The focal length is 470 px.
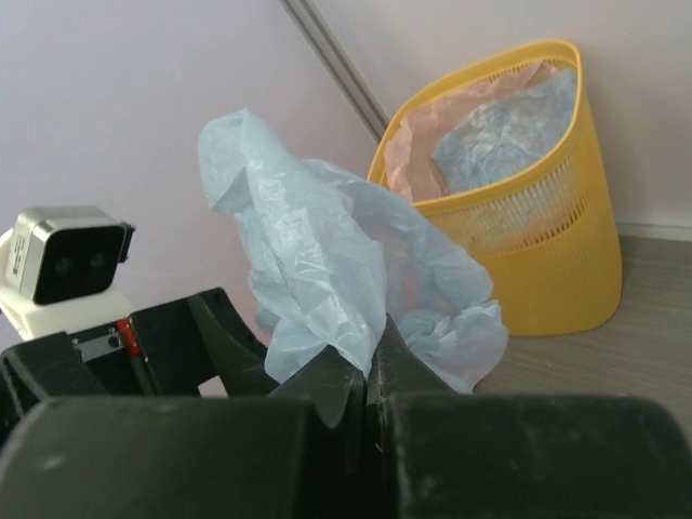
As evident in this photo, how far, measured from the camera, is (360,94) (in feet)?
2.577

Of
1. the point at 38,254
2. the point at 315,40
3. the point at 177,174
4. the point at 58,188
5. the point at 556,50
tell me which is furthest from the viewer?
the point at 315,40

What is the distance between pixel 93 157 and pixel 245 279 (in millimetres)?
258

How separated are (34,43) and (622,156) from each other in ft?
2.334

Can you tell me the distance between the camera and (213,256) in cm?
68.5

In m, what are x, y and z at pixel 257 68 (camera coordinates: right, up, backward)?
(-0.127, 0.278, -0.690)

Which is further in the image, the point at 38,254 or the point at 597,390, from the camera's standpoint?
the point at 597,390

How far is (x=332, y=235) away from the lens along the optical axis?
0.116 meters

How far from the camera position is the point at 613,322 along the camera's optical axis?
0.581 meters

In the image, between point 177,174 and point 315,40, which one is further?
point 315,40

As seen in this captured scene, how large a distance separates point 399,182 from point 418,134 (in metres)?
0.094

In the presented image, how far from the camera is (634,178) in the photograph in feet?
1.981

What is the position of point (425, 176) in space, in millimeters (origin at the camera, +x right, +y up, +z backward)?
(109, 113, -635)

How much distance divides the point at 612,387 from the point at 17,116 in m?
0.741

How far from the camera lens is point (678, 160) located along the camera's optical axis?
1.787ft

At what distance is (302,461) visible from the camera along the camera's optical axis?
0.037 meters

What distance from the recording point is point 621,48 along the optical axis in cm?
48.6

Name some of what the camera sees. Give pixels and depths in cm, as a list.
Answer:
- blue trash bag (323, 249): 11.2 cm
- yellow bin (561, 249): 49.0 cm
